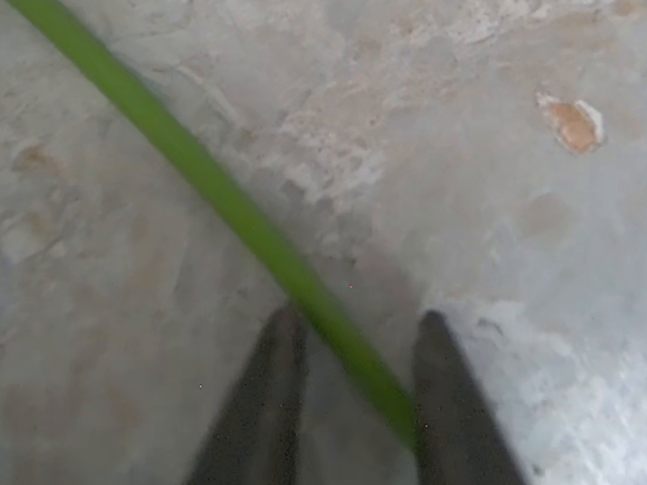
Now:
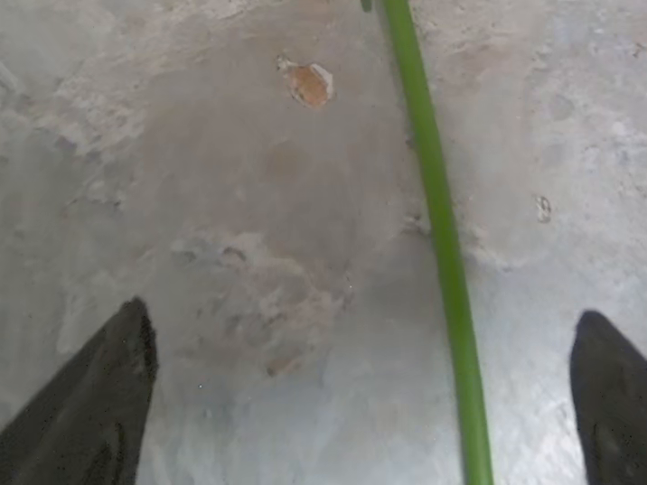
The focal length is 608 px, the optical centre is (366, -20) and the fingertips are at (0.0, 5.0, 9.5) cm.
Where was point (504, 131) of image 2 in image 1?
out of view
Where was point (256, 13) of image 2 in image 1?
[510, 38]
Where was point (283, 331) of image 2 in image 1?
[549, 422]
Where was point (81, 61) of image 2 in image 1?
[308, 91]
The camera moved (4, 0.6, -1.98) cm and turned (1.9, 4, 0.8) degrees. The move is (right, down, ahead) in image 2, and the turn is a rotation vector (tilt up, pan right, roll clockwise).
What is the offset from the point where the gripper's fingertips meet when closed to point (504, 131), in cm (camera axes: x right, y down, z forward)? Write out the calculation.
Same point in image 1: out of view, so can't triangulate
Depth: about 12.6 cm
Right of the camera: about 2.9 cm
Down from the camera: about 2.9 cm
From the fingertips = (right, down, depth) - fingertips = (2.9, 2.9, 12.6) - (0.0, 5.0, 9.5) = (2.9, -2.1, 3.1) cm
Between the fingers? no
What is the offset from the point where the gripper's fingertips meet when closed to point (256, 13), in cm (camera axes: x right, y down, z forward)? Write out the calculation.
Same point in image 1: (510, 38)
Lens distortion: small
Corrected for the turn = (510, 38) rotated by (-1.9, -4, -0.8) degrees = (467, 56)
Parallax in x = 467 - 256 = 211 px
Pixels from centre = 467 - 366 = 101 px
Depth = (focal length * move right - pixels from centre * move ahead) / parallax = (608 * 4 - 101 * (-1.98)) / 211 = (2432 - (-199.98)) / 211 = 2631.98 / 211 = 12.5 cm
Right of the camera = (x - centre x) * depth / focal length = (256 - 366) * 12.5 / 608 = -2.3 cm
Down from the camera = (y - centre y) * depth / focal length = (13 - (-20)) * 12.5 / 608 = 0.7 cm
From the fingertips = (right, down, depth) - fingertips = (-2.3, 0.7, 12.5) - (0.0, 5.0, 9.5) = (-2.3, -4.3, 3.0) cm
Between the fingers? no
